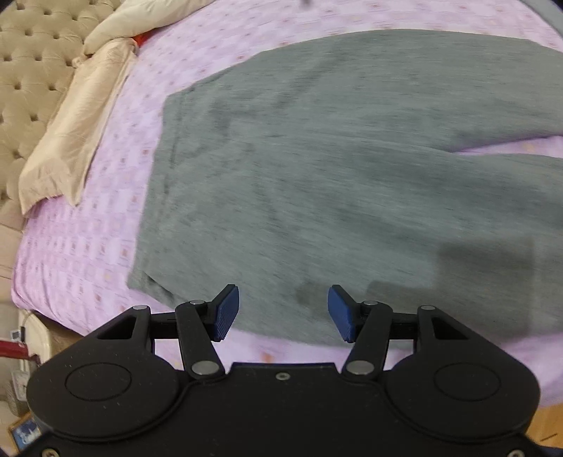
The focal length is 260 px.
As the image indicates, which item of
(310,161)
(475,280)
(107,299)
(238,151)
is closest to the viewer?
(475,280)

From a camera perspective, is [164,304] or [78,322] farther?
[78,322]

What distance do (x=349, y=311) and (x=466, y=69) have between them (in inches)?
11.45

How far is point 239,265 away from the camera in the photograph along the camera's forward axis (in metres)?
0.226

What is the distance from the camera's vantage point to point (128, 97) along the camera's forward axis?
49.4cm

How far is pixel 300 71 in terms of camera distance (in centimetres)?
27.0

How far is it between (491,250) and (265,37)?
42.7cm

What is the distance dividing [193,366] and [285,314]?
15.1 cm

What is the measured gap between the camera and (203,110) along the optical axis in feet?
1.005

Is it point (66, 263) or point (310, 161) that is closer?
point (310, 161)

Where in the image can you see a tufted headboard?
[32, 70]

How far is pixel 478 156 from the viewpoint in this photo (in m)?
0.167

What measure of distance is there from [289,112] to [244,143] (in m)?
0.059

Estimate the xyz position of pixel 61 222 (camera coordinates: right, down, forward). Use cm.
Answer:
(-56.0, -2.3, 48.1)

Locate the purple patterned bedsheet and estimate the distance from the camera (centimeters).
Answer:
(99, 225), 37.5 centimeters

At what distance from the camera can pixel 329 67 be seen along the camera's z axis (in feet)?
0.855

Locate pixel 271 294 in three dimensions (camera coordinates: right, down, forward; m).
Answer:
(-0.009, 0.052, 0.213)

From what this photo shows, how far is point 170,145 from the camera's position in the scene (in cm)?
31.4

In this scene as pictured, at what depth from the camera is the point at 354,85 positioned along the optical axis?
0.240 meters
